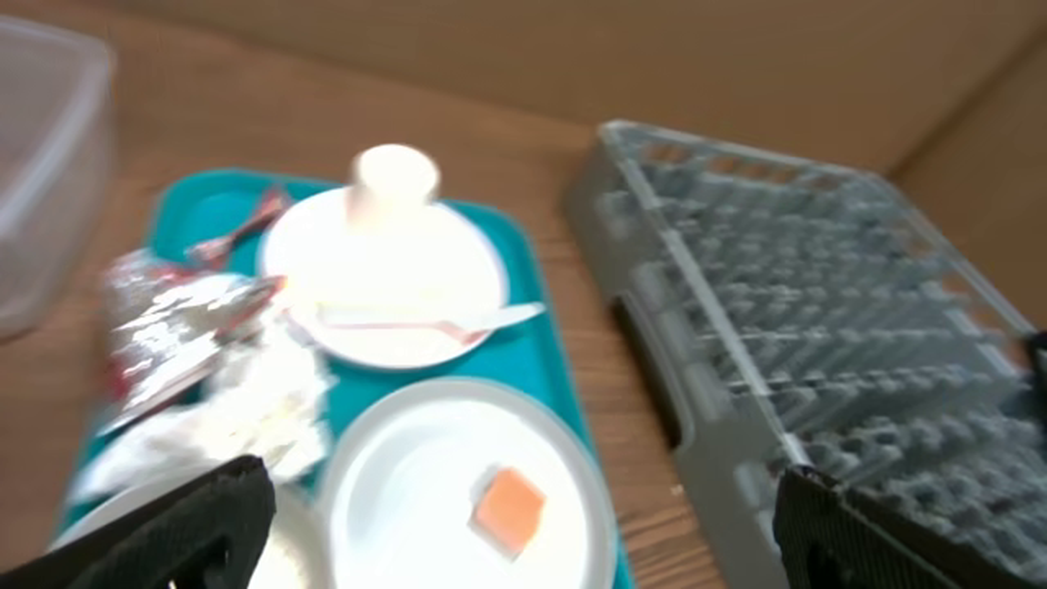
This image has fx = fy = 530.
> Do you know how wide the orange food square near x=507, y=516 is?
3.8 centimetres
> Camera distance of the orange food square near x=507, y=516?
31.9 centimetres
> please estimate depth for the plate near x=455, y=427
36.8 centimetres
